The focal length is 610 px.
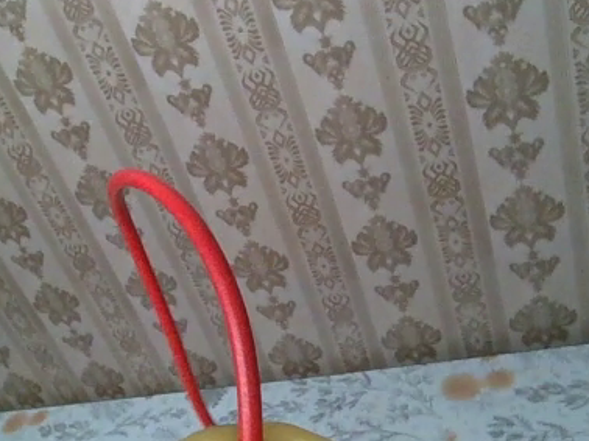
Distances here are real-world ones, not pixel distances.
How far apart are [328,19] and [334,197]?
0.18 meters

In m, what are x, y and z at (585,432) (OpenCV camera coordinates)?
(0.266, 0.195, 0.579)

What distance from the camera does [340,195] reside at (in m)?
0.63

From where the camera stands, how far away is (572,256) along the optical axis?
2.081ft

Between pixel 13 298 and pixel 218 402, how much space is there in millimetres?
301

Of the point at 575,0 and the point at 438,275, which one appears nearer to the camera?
the point at 575,0

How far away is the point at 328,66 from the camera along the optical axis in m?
0.56

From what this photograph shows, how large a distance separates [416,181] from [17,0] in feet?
1.38

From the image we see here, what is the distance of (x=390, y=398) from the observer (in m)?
0.68

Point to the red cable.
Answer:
[206,257]

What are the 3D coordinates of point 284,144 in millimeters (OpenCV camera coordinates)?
(-11, -76, 606)

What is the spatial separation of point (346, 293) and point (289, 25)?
11.93 inches

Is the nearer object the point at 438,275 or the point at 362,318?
the point at 438,275

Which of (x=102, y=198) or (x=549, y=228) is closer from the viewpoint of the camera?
(x=549, y=228)

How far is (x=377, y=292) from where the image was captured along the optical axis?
2.252ft

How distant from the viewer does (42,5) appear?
0.56 meters

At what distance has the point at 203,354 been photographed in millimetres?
770

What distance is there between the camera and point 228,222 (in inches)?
26.09
